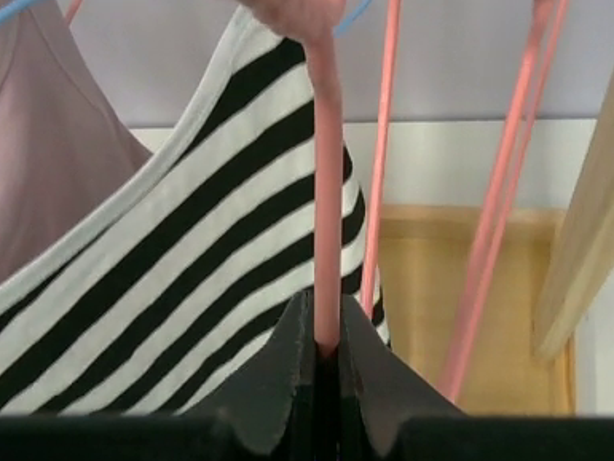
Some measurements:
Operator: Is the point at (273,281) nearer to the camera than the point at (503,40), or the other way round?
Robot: The point at (273,281)
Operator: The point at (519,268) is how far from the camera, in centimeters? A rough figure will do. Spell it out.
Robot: Sixty centimetres
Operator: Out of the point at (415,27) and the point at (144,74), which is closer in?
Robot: The point at (415,27)
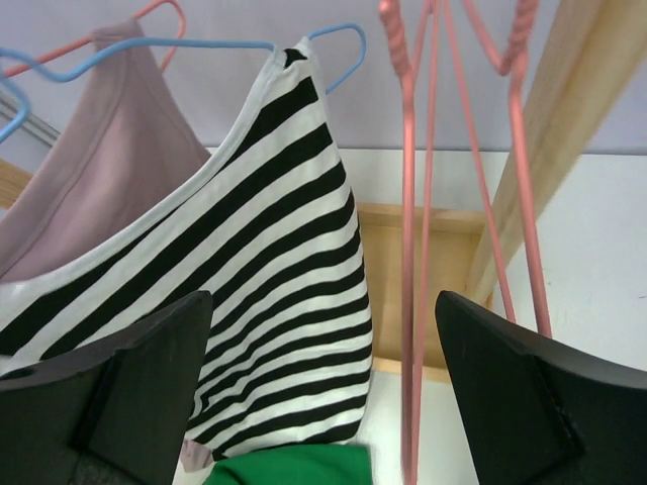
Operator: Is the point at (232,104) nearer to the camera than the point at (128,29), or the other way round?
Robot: The point at (128,29)
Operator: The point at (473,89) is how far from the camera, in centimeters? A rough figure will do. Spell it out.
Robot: Fifty-two centimetres
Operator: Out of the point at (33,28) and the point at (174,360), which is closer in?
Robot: The point at (174,360)
